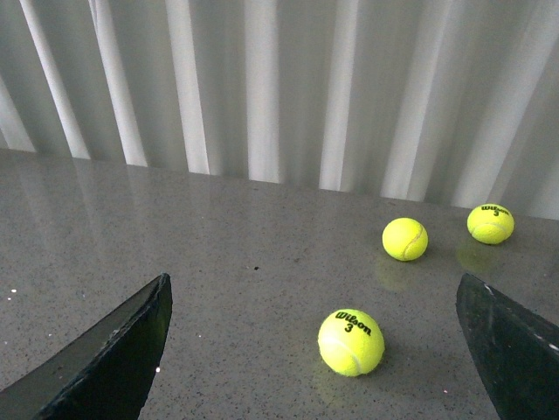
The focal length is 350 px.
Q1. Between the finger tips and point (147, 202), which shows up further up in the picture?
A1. Point (147, 202).

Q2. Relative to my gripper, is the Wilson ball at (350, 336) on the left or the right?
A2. Right.

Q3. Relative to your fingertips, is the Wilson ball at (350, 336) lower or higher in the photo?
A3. Lower.

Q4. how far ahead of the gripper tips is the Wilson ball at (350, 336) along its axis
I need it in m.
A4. Roughly 0.168m.

